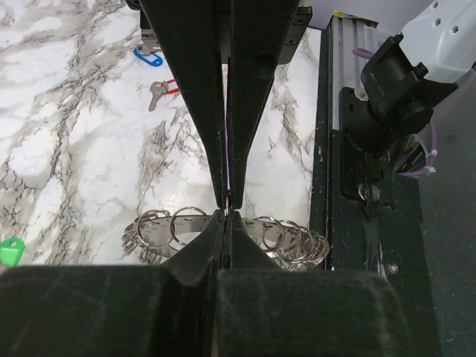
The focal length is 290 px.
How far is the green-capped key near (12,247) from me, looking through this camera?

~282 mm.

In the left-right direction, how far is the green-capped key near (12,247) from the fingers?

217 mm to the left.

